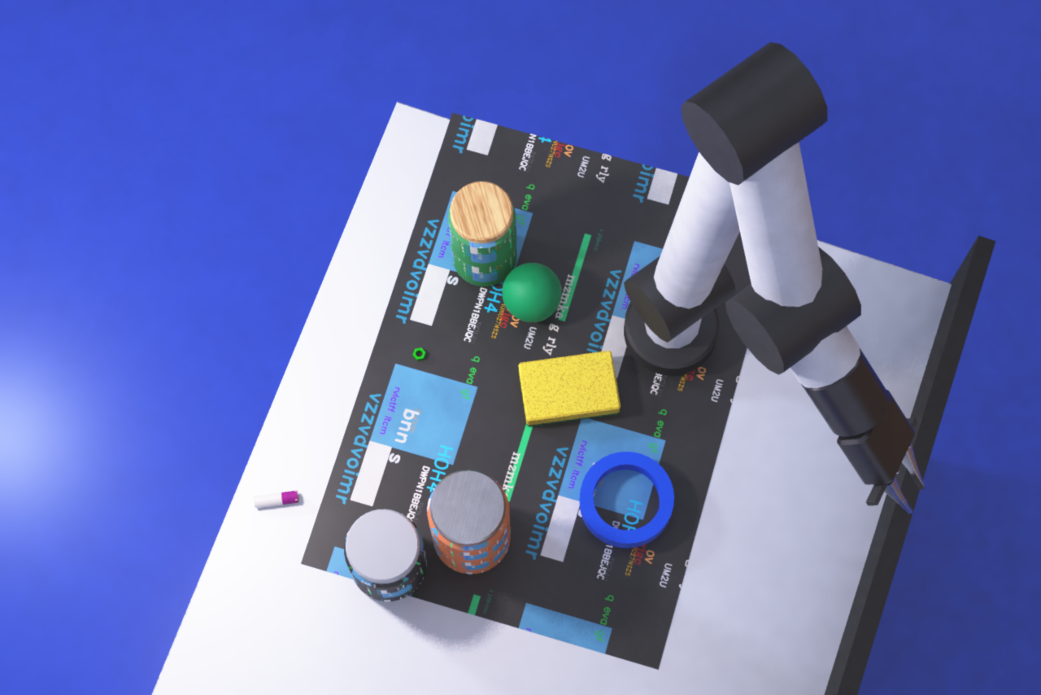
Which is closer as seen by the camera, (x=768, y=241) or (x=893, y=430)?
(x=768, y=241)

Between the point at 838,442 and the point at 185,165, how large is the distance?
1.63 metres

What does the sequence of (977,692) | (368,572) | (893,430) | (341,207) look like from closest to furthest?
1. (893,430)
2. (368,572)
3. (977,692)
4. (341,207)

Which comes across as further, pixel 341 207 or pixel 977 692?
pixel 341 207

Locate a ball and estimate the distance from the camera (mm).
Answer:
(532, 292), 2235 mm

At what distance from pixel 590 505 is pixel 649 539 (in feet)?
0.25

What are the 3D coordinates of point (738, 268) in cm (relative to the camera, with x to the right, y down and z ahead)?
(25.7, -9.3, 231.4)

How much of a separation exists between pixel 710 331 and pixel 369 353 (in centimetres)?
39.5

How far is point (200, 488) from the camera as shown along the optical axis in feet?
9.87

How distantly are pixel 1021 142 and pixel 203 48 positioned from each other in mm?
1342

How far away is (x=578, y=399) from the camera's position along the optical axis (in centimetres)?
223.8

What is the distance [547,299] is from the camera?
224.1 cm

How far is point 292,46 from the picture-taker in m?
3.24

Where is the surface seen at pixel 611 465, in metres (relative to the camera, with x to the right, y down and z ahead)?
(0.102, 0.133, 2.217)

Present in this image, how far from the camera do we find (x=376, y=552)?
210.6 centimetres

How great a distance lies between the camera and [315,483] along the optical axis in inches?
88.09

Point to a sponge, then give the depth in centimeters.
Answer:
(569, 388), 224.2 centimeters

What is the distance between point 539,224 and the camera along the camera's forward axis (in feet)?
7.65

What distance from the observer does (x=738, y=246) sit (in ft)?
7.62
